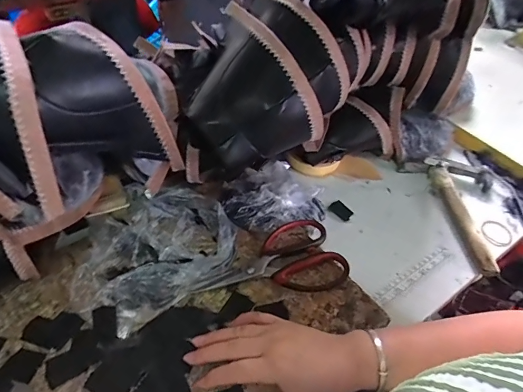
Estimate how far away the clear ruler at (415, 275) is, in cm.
49.8
